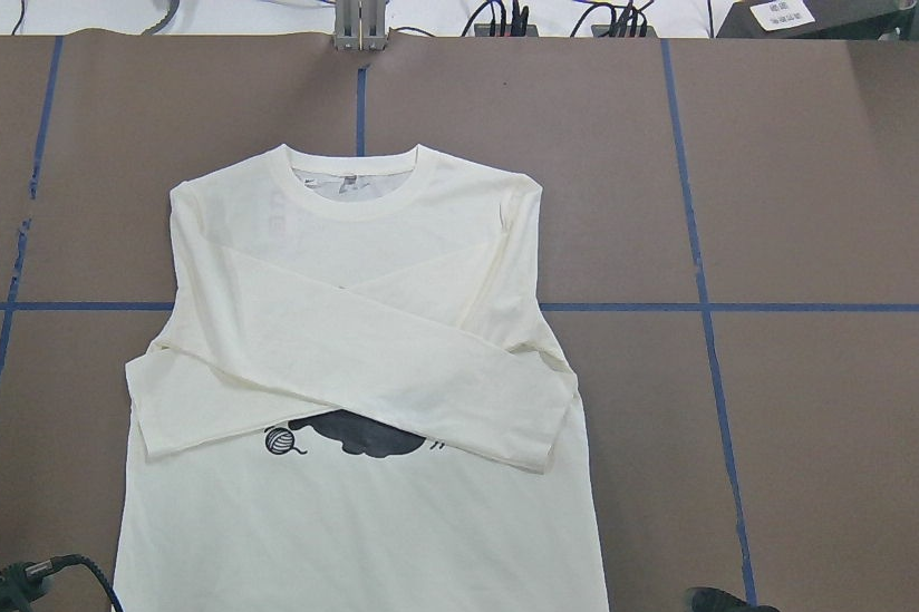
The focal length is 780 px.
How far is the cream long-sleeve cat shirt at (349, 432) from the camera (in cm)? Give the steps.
True size ≈ 46.4 cm
Opposite edges: (132, 439), (566, 426)
Size in the image = √((566 − 132)² + (439 − 426)²) = 434 px
Distance from the camera = focal length × true size ÷ size in the image = 780 × 46.4 ÷ 434 = 83.4 cm
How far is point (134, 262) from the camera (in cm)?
92.4
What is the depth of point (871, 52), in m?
1.039
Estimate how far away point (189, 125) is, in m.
0.986
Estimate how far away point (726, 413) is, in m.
0.859
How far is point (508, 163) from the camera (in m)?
0.975
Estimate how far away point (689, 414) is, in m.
0.858
